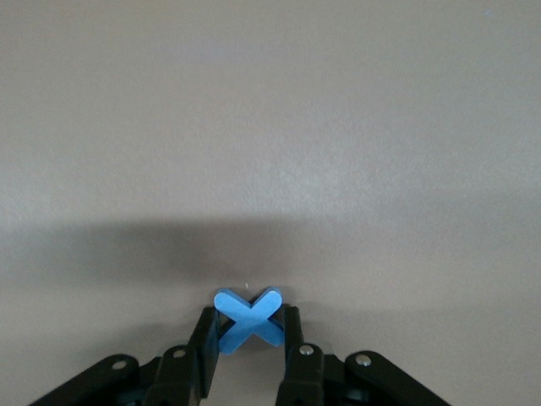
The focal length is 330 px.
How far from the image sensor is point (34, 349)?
152 millimetres

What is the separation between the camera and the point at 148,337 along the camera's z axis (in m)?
0.155

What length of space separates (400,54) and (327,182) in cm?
7.6

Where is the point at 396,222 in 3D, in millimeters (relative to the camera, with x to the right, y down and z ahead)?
(62, 9, 163)

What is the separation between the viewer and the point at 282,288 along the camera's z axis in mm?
159

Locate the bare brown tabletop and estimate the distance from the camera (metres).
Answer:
(271, 127), 0.161 metres

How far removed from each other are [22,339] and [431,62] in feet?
0.793

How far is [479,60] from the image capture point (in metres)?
0.168

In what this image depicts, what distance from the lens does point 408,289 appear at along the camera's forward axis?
0.162 meters

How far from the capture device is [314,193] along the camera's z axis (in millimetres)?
161

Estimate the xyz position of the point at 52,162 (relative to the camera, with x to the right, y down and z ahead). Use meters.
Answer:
(-0.105, -0.020, 0.155)

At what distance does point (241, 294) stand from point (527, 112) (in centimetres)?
17.4

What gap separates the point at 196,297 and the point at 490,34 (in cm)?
20.1

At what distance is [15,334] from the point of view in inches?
5.97

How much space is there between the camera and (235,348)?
0.484 ft
